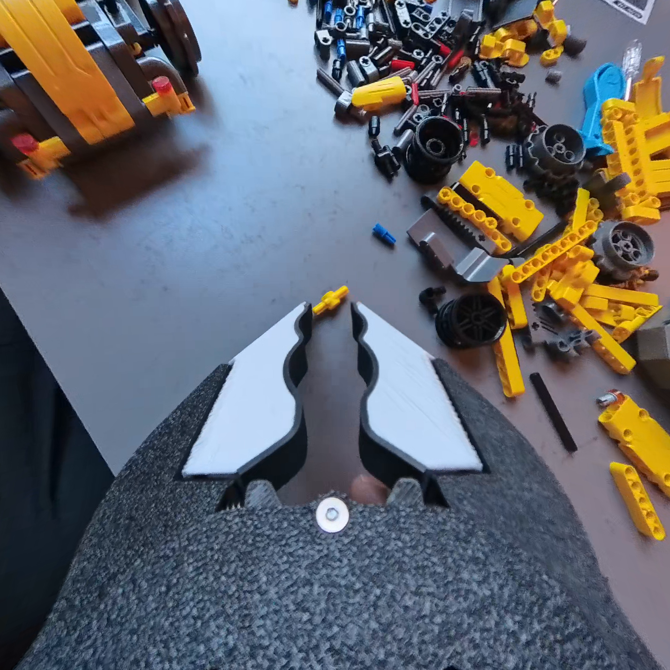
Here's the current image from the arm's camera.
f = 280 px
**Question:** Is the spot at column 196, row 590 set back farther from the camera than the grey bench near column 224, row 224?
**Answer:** no

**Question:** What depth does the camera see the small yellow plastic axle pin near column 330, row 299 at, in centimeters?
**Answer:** Somewhere near 15.3cm.

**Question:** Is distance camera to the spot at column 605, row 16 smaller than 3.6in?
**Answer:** no

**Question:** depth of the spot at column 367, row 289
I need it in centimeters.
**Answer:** About 16.4cm.

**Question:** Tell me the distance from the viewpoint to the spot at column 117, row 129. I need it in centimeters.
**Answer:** I'd estimate 13.6cm.

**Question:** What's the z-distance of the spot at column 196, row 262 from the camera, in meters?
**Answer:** Around 0.154m.

